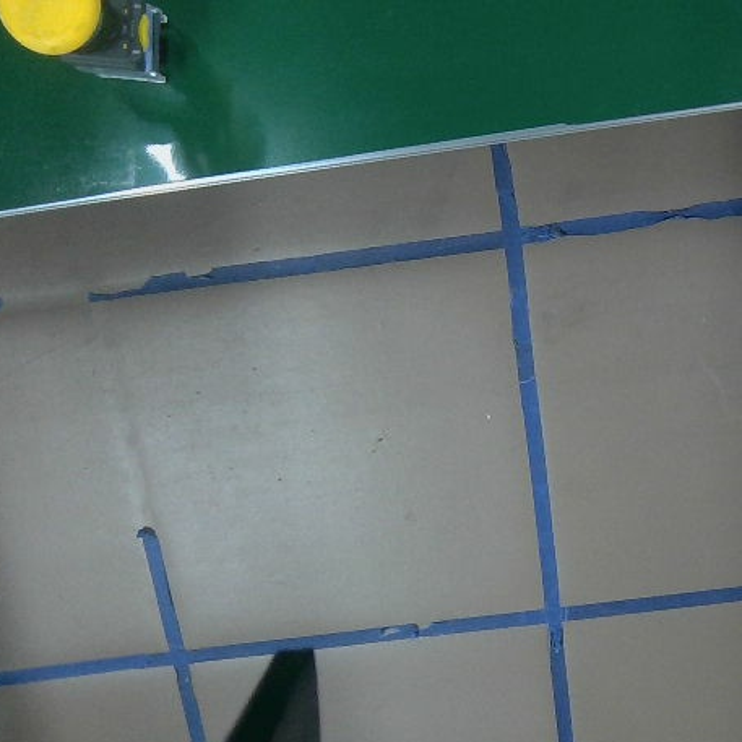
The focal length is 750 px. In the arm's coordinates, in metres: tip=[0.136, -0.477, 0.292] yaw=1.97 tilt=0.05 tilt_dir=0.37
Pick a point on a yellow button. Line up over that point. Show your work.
Yellow button: at (44, 25)
Where the gripper would land: (510, 414)
Gap right in the picture ~ -0.182 m
Gap up in the picture ~ 0.183 m
Picture right, in the arm's axes = (cos(yaw), sin(yaw)) = (cos(1.97), sin(1.97)) = (-0.389, 0.921)
Picture up, in the arm's axes = (-sin(yaw), cos(yaw)) = (-0.921, -0.389)
Move = gap right * picture right + gap up * picture up = -0.182 * (-0.389, 0.921) + 0.183 * (-0.921, -0.389) = (-0.098, -0.239) m
New position = tip + move = (0.136, -0.477) + (-0.098, -0.239) = (0.038, -0.716) m
Distance to move = sqrt((-0.098)**2 + (-0.239)**2) = 0.258 m
Lined up before the move (within 0.02 m)? 0.258 >= 0.02, so no
